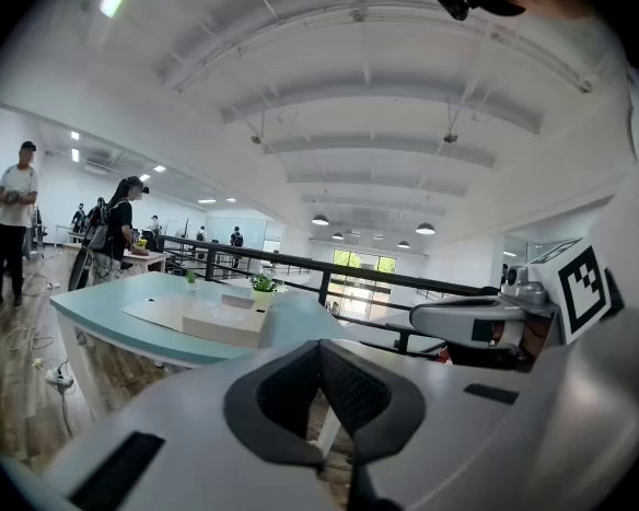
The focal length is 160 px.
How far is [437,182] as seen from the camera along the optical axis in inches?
158.36

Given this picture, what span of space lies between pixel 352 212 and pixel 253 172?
3881 millimetres

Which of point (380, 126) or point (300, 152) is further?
point (300, 152)

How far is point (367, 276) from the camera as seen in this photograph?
47.38 inches

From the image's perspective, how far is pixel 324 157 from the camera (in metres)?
4.124

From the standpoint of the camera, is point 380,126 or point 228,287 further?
point 380,126

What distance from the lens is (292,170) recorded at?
495.1cm

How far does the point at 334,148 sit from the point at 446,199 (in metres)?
3.930

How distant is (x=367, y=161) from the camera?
403.7cm

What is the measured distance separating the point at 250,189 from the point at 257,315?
4.277 metres

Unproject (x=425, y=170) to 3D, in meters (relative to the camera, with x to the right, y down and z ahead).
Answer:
(2.830, -2.306, 3.740)

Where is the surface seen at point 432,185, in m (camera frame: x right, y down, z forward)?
(3.365, -2.102, 4.176)

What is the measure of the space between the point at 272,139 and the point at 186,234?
4.592m

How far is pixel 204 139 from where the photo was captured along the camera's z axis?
8.002 ft

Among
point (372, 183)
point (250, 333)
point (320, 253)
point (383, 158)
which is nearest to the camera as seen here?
point (250, 333)

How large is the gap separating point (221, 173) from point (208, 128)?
3.229ft

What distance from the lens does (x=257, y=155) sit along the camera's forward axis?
396.0 cm

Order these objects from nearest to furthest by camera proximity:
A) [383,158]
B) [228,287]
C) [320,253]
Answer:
[228,287]
[383,158]
[320,253]

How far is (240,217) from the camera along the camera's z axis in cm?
579.2

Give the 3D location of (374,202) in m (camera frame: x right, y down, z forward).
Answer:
(1.943, -1.857, 5.532)

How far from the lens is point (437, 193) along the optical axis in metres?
4.284

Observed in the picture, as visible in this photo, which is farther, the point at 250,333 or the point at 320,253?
the point at 320,253

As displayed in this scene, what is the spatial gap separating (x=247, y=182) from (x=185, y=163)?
5.639ft
